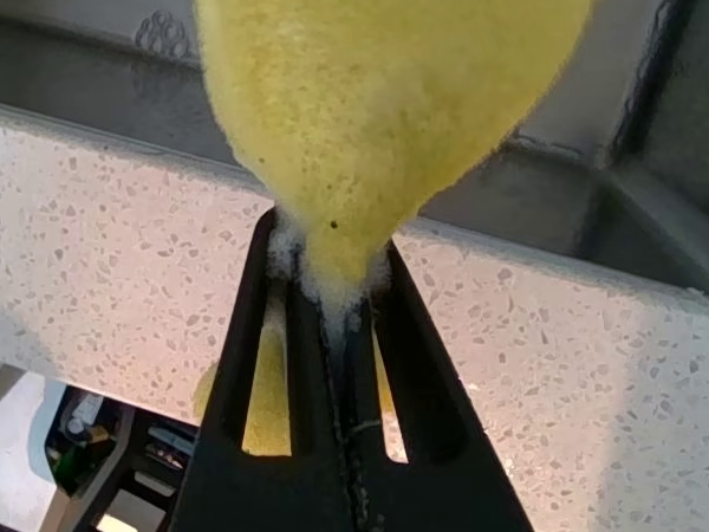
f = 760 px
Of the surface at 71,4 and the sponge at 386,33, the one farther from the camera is the surface at 71,4.
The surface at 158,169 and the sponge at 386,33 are 19cm apart.
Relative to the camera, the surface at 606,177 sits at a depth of 45cm.
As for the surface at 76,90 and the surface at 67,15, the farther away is the surface at 67,15.
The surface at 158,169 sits 27cm from the camera.
